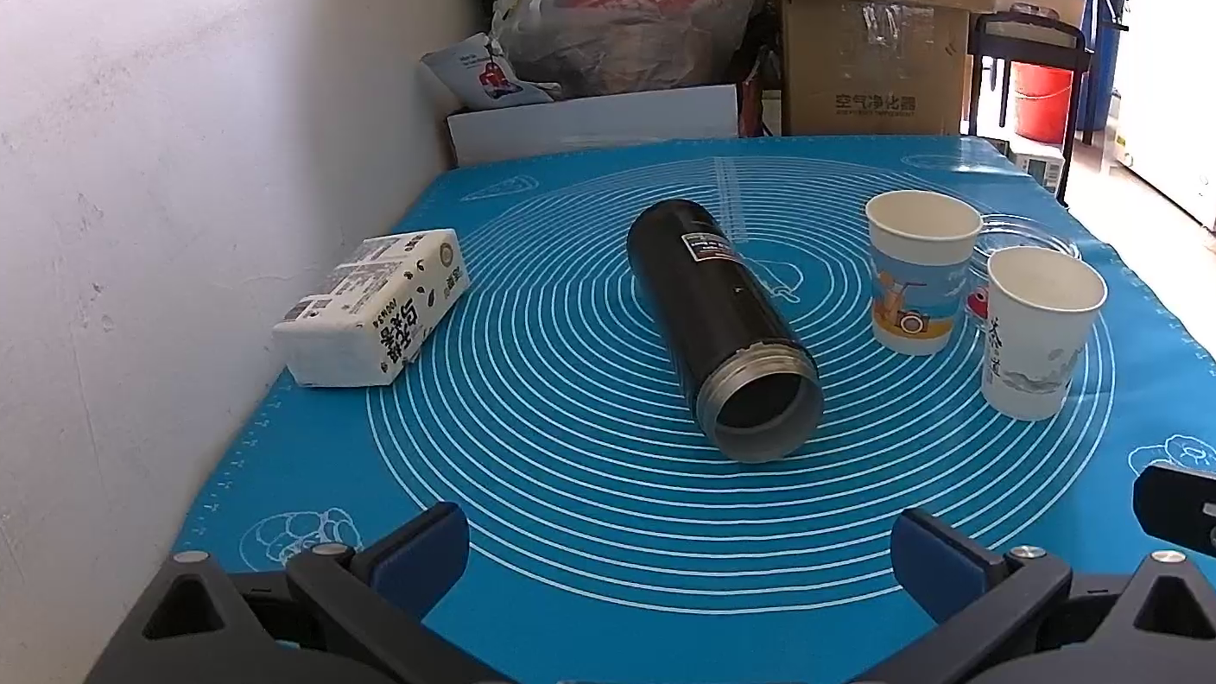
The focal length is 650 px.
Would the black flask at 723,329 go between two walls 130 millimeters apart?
Yes.
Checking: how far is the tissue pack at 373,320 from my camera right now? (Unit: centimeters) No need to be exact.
~35 centimeters.
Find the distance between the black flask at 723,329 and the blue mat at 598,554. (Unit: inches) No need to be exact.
~5 inches.
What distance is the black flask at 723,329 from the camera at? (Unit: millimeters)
~297 millimeters.
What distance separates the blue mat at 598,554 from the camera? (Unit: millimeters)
~270 millimeters.
